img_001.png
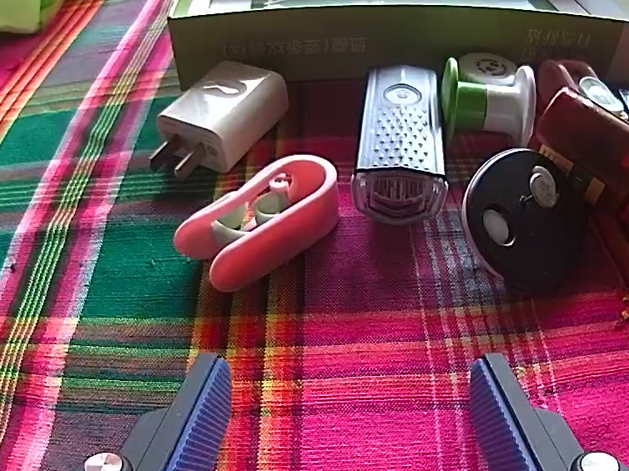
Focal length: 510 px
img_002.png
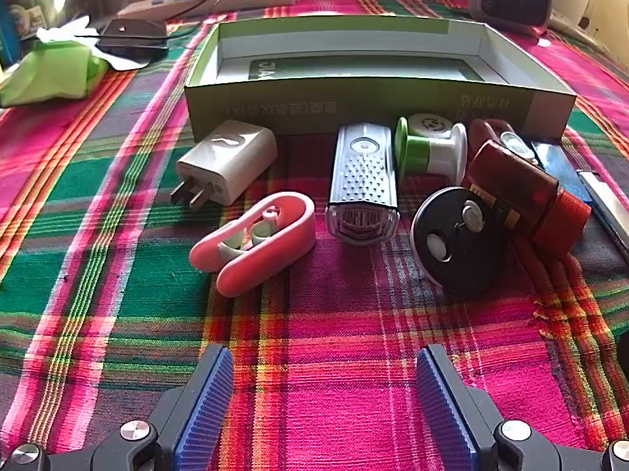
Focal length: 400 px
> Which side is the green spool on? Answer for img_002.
right
